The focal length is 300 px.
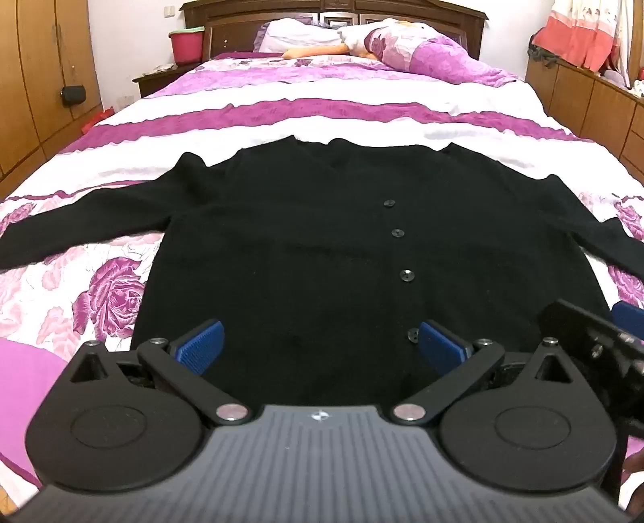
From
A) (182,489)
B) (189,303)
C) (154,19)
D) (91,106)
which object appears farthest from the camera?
(91,106)

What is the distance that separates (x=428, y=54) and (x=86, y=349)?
1.17 m

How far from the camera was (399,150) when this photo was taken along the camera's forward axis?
38.7cm

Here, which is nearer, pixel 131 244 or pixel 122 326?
pixel 122 326

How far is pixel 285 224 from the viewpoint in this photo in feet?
0.91

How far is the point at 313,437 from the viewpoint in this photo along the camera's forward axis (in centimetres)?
5.2

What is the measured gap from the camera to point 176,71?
145.8 centimetres

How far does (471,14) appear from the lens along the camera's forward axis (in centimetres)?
140.4

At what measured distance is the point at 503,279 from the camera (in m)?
0.23

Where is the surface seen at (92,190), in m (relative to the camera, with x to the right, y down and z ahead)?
(-0.347, -0.095, 0.351)

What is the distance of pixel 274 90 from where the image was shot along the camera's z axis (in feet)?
2.31

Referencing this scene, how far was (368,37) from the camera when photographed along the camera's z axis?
3.583ft

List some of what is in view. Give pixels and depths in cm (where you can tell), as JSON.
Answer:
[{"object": "black cardigan", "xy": [305, 250], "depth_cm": 25.2}, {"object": "pale pillow", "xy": [298, 36], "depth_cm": 145.2}, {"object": "pink-and-white cloth", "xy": [580, 36]}, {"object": "bunched purple quilt", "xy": [436, 50], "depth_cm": 84.1}]

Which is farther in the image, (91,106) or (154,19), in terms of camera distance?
(91,106)

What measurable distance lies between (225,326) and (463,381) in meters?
0.17

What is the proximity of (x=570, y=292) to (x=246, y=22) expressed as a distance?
2096 millimetres

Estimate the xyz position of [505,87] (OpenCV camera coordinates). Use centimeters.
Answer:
(57.3, -51.7, 70.7)

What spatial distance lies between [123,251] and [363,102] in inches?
22.89
